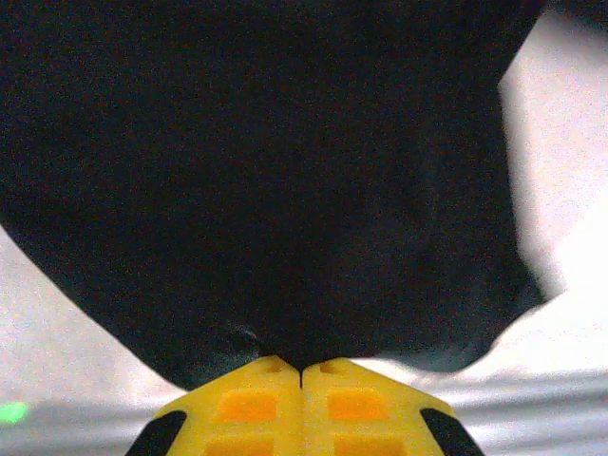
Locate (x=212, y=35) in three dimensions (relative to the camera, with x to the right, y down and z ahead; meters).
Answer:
(-0.035, -0.079, 0.152)

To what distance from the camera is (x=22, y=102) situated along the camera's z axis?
14.4 centimetres

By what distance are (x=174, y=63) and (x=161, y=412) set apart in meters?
0.135

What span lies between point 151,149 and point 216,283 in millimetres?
63

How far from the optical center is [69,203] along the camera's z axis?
15.0 cm

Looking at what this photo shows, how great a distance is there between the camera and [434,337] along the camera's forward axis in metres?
0.182

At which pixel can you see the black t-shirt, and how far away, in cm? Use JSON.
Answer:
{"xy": [286, 172], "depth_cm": 16.3}

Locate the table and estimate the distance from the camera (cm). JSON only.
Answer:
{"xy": [570, 142], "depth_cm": 18.8}

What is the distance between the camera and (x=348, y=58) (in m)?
0.161

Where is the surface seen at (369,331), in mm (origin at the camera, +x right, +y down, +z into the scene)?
(33, 48, 177)

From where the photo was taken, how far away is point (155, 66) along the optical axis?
0.494 ft

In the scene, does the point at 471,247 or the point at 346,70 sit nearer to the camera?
the point at 346,70

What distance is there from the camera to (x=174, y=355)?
164 mm

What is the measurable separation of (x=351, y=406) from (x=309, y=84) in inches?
5.16

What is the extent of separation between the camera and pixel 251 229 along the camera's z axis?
0.164 m

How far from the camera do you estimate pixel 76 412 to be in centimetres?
16.6

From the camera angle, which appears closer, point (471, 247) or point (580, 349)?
point (471, 247)

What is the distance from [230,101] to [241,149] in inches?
0.81
